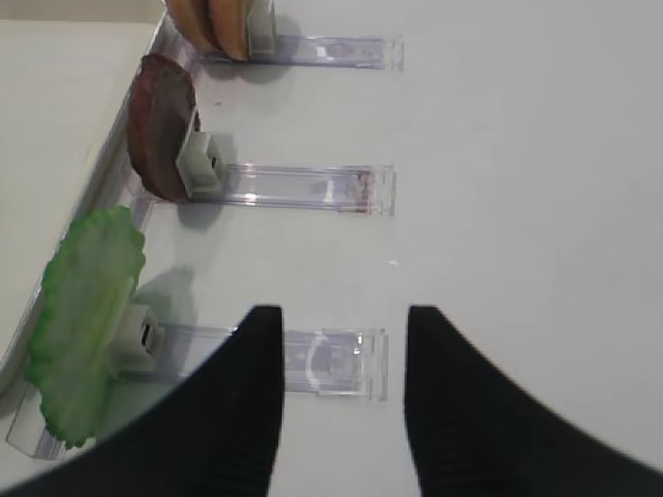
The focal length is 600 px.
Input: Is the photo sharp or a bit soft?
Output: A bit soft
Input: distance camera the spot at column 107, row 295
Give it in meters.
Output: 0.271
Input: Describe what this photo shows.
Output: Pieces of what looks like toy burger food, including a green lettuce leaf and a brown patty, stand upright along the left side, attached to small white blocks on clear plastic strips. They are on a plain white surface, with the edge of a pale object with a grey rim at the far left. Two dark gripper fingers reach in from the bottom.
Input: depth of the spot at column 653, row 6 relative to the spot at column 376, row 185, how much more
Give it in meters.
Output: 0.110
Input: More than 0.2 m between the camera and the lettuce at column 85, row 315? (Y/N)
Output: Y
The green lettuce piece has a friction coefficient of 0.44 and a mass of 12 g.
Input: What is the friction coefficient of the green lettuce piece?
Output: The friction coefficient of the green lettuce piece is 0.44.
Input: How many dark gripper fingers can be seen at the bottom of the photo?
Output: There are two dark gripper fingers.
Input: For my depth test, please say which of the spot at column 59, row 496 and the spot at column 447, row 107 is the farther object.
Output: spot at column 447, row 107
